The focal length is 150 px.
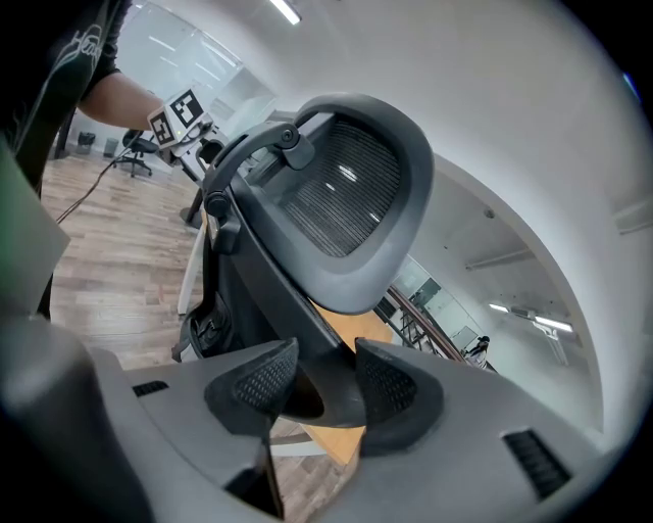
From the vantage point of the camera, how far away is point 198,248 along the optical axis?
2.143 ft
